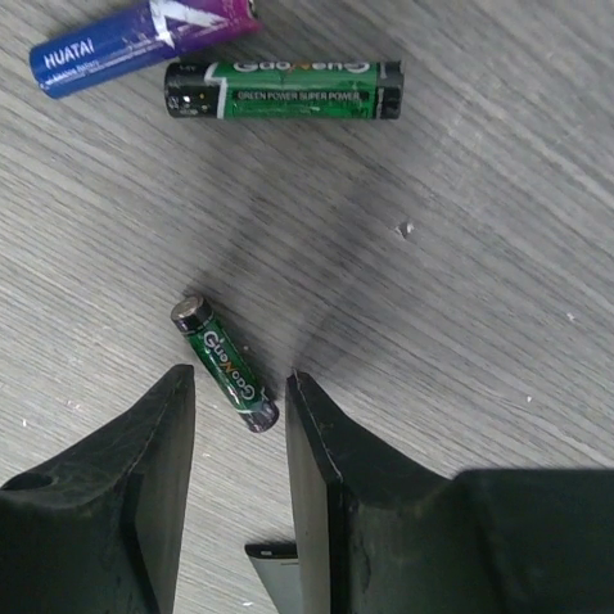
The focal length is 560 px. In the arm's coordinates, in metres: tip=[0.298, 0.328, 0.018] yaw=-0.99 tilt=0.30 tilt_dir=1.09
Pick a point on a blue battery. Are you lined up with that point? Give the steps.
Blue battery: at (161, 28)
Where the gripper would land: (238, 372)
Offset right in the picture ~ -0.011 m
Offset up in the picture ~ 0.085 m
Picture right, in the arm's axes = (cos(yaw), sin(yaw)) = (cos(-0.99), sin(-0.99)) = (0.549, -0.836)
Picture up, in the arm's axes = (-sin(yaw), cos(yaw)) = (0.836, 0.549)
Move = offset right * picture right + offset up * picture up = -0.011 * (0.549, -0.836) + 0.085 * (0.836, 0.549) = (0.065, 0.056) m
New position = tip + move = (0.298, 0.328) + (0.065, 0.056) = (0.363, 0.384) m
Distance to move = sqrt(0.065**2 + 0.056**2) = 0.086 m
Lined up (within 0.02 m)? 0.086 >= 0.02, so no
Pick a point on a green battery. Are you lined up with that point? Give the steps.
Green battery: at (347, 90)
Where the gripper would land: (238, 372)
Offset right in the picture ~ 0.021 m
Offset up in the picture ~ 0.076 m
Picture right, in the arm's axes = (cos(yaw), sin(yaw)) = (cos(-0.99), sin(-0.99)) = (0.549, -0.836)
Picture up, in the arm's axes = (-sin(yaw), cos(yaw)) = (0.836, 0.549)
Move = offset right * picture right + offset up * picture up = 0.021 * (0.549, -0.836) + 0.076 * (0.836, 0.549) = (0.075, 0.024) m
New position = tip + move = (0.298, 0.328) + (0.075, 0.024) = (0.373, 0.352) m
Distance to move = sqrt(0.075**2 + 0.024**2) = 0.079 m
Lined up (within 0.02 m)? 0.079 >= 0.02, so no
